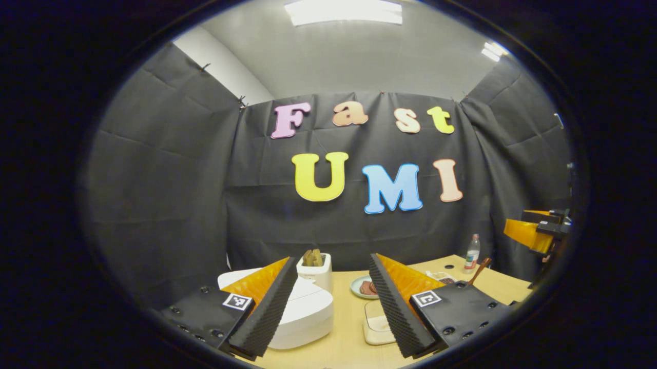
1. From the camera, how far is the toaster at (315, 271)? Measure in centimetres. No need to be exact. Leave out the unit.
55
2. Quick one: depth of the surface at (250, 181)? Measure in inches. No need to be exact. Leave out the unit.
43
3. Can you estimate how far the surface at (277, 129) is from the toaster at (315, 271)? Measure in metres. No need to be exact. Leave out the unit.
1.16
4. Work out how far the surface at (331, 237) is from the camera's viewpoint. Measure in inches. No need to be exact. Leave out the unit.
37
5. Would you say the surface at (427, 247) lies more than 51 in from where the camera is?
No
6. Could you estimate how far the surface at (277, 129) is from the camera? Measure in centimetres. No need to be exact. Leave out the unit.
120
